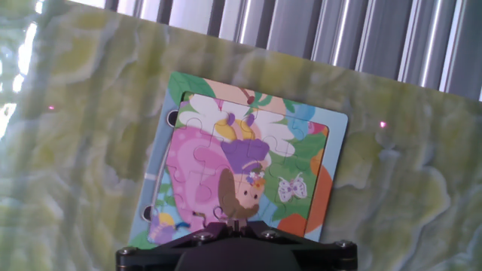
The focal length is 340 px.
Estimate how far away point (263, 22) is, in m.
0.283
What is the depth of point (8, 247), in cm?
26.1
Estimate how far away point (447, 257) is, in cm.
30.0
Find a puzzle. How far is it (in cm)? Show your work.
Location: (246, 150)
Edge pixels: (151, 158), (327, 202)
Span in the image = √((327 − 151)² + (202 − 158)²) = 181 px
Actual span ≈ 14.9 cm
Distance = focal length × actual span ÷ span in the image = 340 × 14.9 ÷ 181 = 28.0 cm
